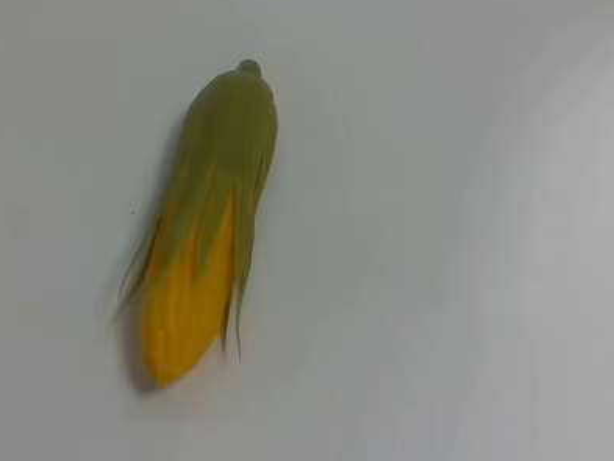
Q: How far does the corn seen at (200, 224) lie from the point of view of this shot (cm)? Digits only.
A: 42.7
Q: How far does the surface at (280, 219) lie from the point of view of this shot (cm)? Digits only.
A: 48.3
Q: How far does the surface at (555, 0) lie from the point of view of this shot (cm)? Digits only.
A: 61.2
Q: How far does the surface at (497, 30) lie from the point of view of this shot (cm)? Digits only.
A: 59.0
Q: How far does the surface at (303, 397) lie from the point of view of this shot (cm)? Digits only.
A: 42.1
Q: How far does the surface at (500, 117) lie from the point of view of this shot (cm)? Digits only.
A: 54.1
